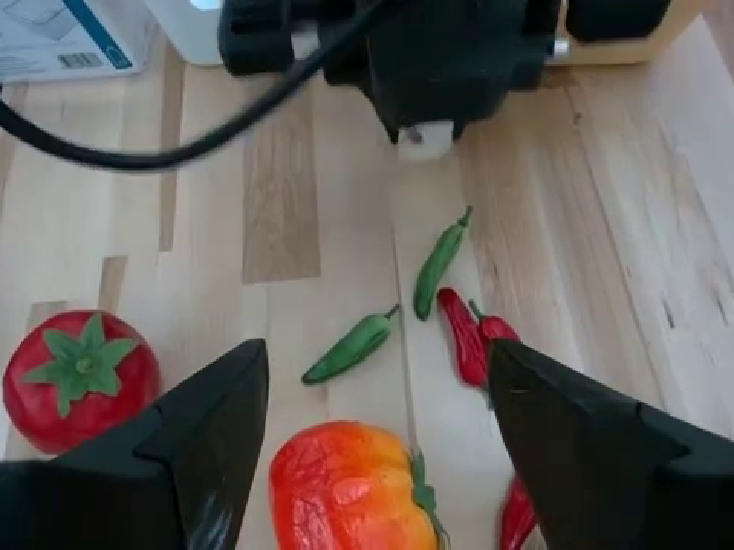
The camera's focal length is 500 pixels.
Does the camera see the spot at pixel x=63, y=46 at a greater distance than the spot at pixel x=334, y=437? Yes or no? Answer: Yes
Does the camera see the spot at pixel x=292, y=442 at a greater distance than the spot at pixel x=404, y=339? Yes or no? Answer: No
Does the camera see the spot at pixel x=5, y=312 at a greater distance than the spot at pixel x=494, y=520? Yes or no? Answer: Yes
